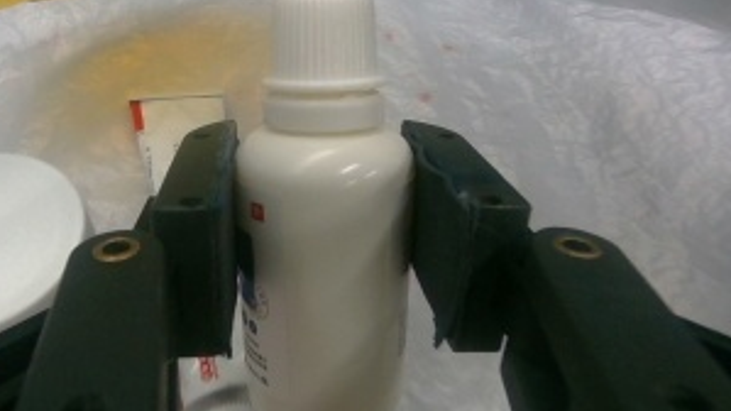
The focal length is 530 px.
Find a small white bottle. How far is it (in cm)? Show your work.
Location: (323, 165)
Opposite edges: (238, 179), (409, 179)
Apparent size = 409 - 238 = 171 px
True size ≈ 3.1 cm
Distance = focal length · true size / apparent size = 530 · 3.1 / 171 = 9.6 cm
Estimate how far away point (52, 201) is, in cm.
10.3
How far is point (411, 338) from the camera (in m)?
0.148
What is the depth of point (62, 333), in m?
0.062
